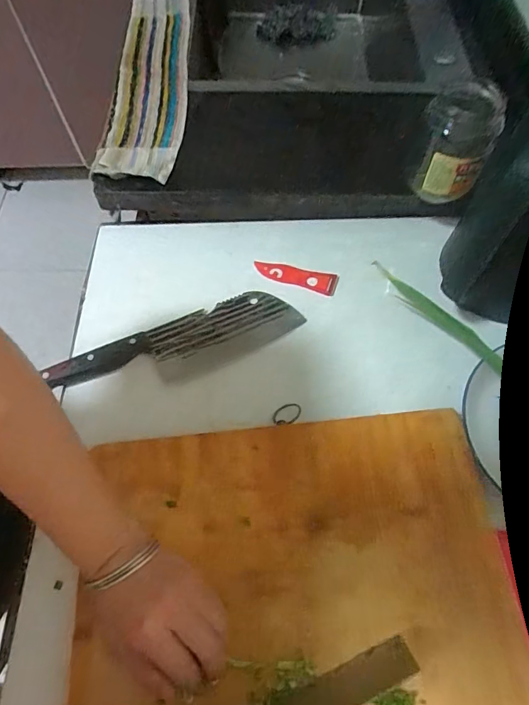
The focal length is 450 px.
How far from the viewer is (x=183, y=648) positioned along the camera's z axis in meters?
0.327

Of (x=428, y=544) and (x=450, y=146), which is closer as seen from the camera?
(x=428, y=544)

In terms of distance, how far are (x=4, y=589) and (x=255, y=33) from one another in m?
1.157

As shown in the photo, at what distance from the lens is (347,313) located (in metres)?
0.539

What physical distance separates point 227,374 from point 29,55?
1290 millimetres

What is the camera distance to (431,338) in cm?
50.9

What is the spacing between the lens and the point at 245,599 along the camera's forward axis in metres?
0.384

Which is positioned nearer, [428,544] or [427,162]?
[428,544]

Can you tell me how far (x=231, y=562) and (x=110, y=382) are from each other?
0.236 meters

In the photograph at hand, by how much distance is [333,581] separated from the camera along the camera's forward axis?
1.278 ft

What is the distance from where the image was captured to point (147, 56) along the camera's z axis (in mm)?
693

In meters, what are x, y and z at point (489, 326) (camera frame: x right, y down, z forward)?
(0.259, -0.030, 0.521)

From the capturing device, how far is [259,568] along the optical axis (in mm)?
395

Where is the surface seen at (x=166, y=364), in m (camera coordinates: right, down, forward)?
(-0.111, 0.014, 0.513)

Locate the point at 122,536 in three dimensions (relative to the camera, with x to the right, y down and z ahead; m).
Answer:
(-0.113, 0.146, 0.358)

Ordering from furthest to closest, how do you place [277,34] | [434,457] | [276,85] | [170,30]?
[277,34]
[170,30]
[276,85]
[434,457]

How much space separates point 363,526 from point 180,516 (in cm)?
16.7

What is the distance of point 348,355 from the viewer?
1.692ft

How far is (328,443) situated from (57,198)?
5.239ft

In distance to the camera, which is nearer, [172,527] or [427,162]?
[172,527]

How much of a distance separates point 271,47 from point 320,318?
87.1 cm

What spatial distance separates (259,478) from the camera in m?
0.432

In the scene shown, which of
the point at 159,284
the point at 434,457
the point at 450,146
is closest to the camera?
the point at 434,457
